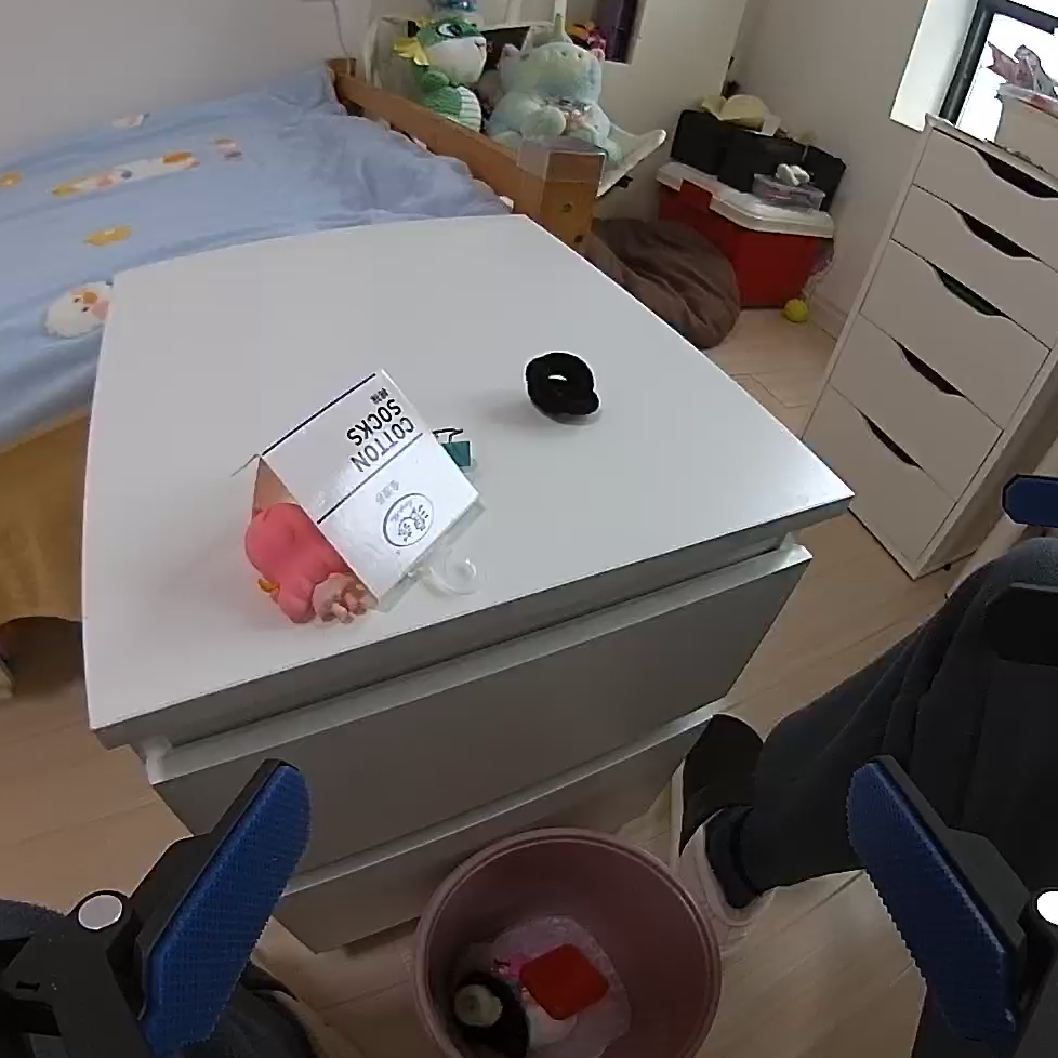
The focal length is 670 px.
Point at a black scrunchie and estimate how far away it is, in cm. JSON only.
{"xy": [563, 387], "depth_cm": 30.3}
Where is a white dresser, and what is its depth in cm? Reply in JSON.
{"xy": [990, 269], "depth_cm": 74.3}
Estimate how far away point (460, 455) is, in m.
0.270
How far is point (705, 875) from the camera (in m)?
0.585
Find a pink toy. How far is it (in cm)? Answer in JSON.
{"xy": [311, 582], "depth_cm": 21.0}
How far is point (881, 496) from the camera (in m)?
1.073
